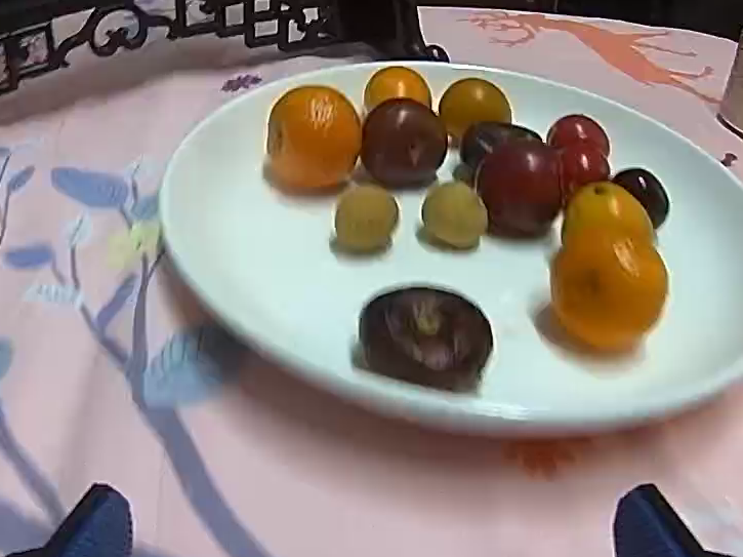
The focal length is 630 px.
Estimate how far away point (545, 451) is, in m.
0.187
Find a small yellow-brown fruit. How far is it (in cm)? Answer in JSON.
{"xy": [367, 214], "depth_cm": 23.4}
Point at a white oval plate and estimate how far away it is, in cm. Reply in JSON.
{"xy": [253, 251], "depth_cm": 23.8}
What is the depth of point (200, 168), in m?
0.248
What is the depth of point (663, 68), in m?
0.479
